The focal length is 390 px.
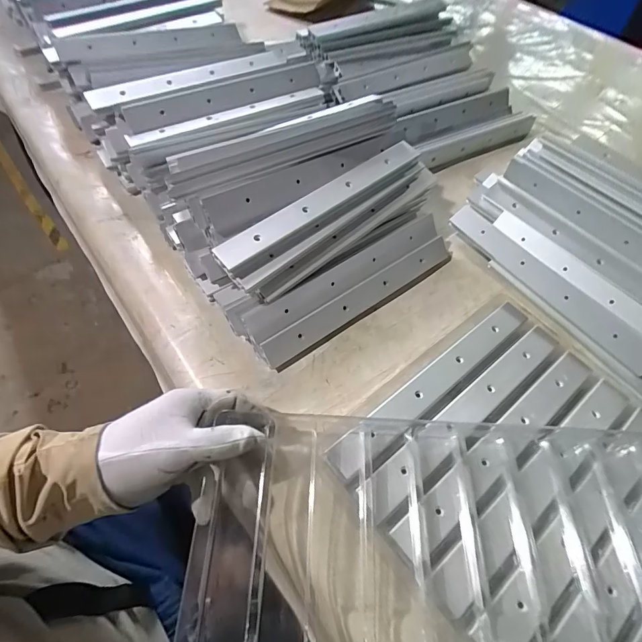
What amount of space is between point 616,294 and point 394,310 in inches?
9.50

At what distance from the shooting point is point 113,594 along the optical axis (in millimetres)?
361

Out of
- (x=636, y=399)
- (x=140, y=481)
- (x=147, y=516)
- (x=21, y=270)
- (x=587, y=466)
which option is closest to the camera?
(x=140, y=481)

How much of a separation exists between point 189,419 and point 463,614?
0.24m

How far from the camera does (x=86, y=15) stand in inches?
17.98

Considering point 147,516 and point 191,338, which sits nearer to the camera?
point 191,338

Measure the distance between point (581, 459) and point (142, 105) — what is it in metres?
0.54

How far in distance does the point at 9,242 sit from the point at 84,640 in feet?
4.21

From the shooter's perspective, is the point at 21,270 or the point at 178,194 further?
the point at 21,270

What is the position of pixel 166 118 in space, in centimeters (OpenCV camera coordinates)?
(-17.0, -22.3, 42.7)

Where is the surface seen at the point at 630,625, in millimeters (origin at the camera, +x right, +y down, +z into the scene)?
(216, 212, 270)

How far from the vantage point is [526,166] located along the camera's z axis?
45.7 cm

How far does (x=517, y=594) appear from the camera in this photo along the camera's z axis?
278mm

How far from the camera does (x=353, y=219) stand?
402 mm

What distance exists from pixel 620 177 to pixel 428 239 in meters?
0.21

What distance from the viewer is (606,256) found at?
432 millimetres

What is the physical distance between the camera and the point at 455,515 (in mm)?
305

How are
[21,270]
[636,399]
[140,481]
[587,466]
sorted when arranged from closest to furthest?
[140,481] → [587,466] → [636,399] → [21,270]

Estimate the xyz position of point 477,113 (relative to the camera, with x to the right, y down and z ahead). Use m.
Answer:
(0.236, -0.312, 0.584)

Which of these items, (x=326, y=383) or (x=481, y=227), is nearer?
(x=326, y=383)

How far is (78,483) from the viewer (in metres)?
0.26

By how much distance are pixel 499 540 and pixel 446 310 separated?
22.9 cm

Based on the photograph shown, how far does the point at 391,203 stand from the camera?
1.403ft
